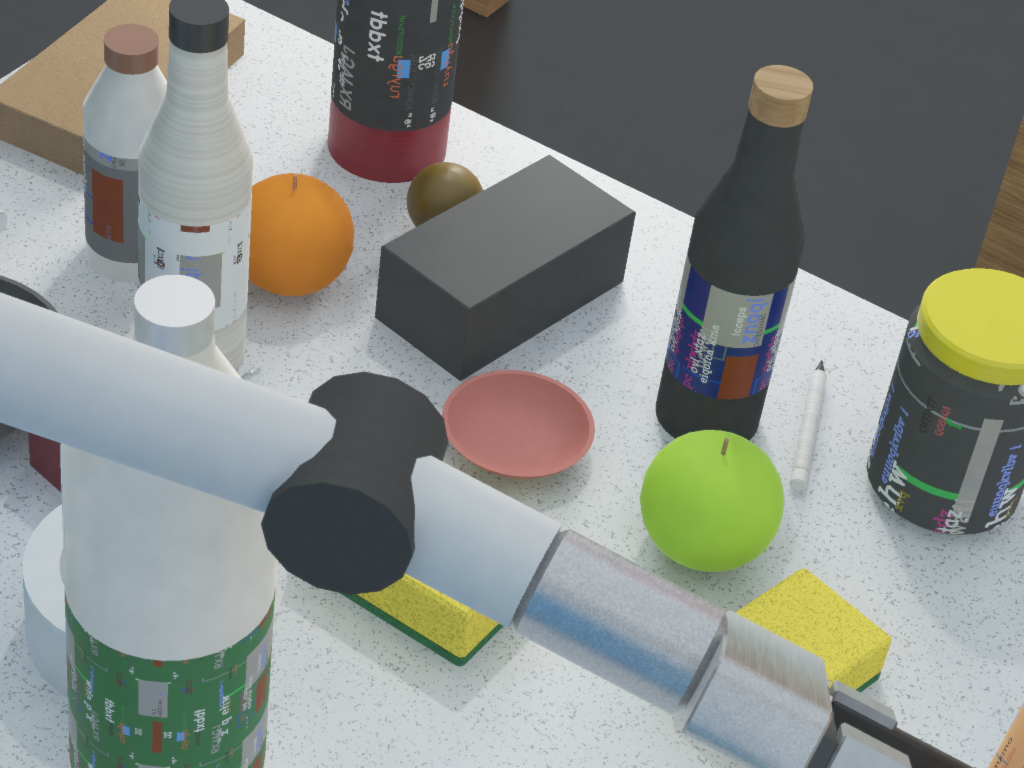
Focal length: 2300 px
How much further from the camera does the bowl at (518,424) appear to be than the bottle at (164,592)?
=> 0.37 m
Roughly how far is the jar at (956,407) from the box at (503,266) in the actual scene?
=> 0.27 m
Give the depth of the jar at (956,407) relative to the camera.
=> 1.20 m
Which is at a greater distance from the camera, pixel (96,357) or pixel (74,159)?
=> pixel (74,159)
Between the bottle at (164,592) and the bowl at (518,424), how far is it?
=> 0.40 m
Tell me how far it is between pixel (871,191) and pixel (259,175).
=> 1.61 m
